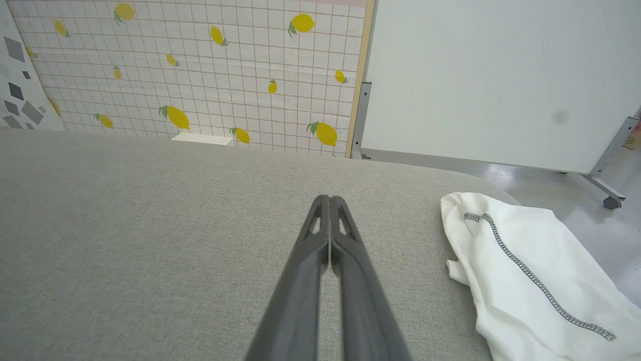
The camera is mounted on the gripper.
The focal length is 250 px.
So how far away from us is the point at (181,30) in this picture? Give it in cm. About 80.1 centimeters.
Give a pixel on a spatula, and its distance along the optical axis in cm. I can't see the spatula here.
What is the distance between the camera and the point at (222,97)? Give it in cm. About 91.6 centimeters.
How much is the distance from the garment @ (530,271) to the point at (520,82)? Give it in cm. About 101.7 centimeters.
